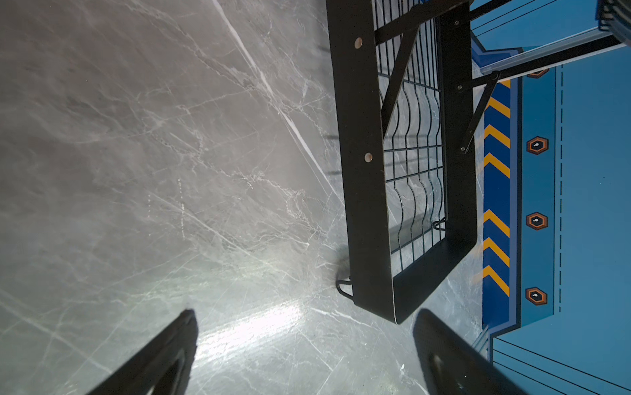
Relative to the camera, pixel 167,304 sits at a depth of 6.2 in.
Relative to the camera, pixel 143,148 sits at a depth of 5.8 in.
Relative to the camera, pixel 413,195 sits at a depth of 14.6 in.
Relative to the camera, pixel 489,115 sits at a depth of 28.5 in.
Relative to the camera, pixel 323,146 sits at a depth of 9.9 in.
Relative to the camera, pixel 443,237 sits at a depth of 17.7 in.
